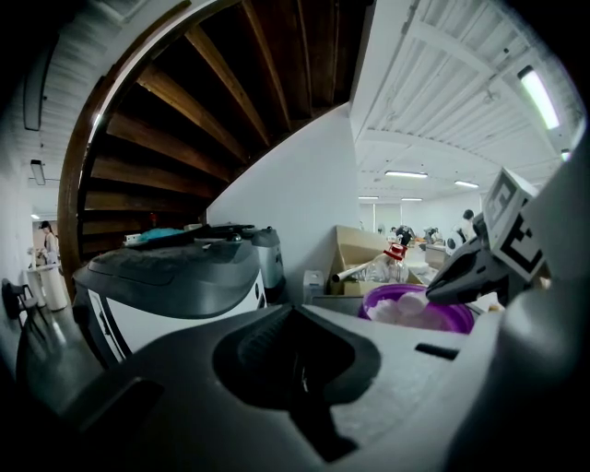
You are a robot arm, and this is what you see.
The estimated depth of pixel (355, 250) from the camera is 116.5 centimeters.
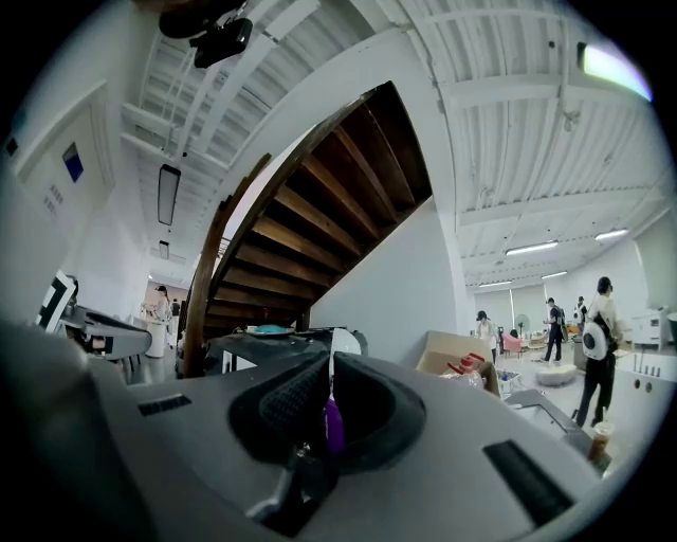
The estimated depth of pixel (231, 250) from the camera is 106.0 centimeters.
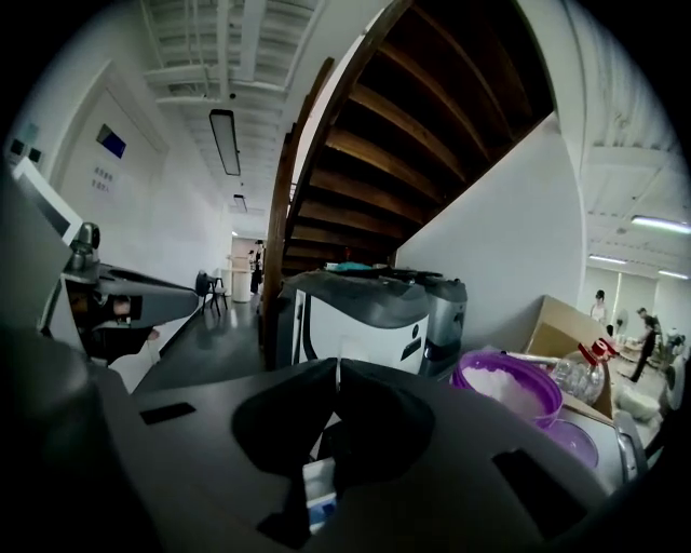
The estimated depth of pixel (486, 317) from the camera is 102.6 centimeters.
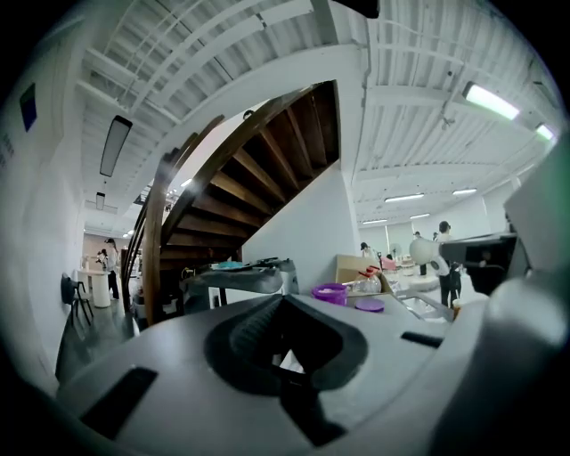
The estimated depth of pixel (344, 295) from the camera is 50.5 centimeters.
